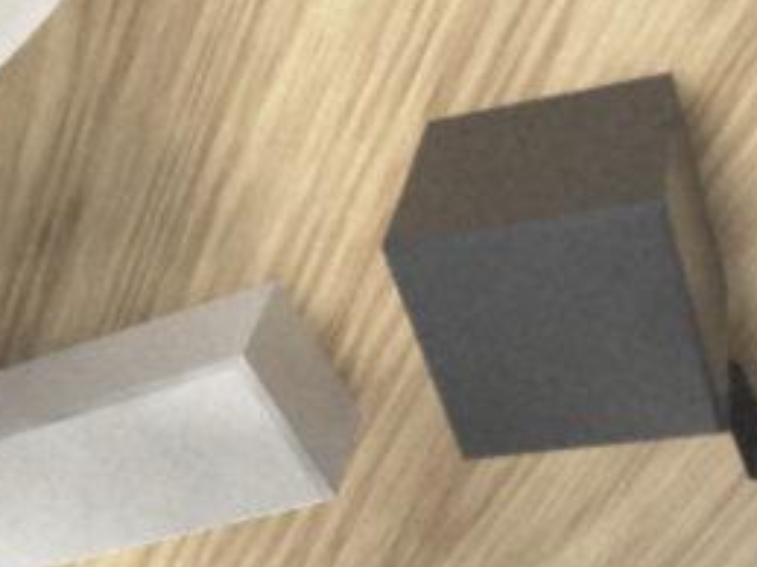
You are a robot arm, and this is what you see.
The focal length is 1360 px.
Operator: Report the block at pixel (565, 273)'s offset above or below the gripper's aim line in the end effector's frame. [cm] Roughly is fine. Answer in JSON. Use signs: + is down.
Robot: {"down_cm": -3}
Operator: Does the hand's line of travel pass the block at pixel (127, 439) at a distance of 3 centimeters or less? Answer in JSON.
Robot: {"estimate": true}
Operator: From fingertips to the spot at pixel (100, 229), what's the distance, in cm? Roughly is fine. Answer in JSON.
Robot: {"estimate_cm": 3}
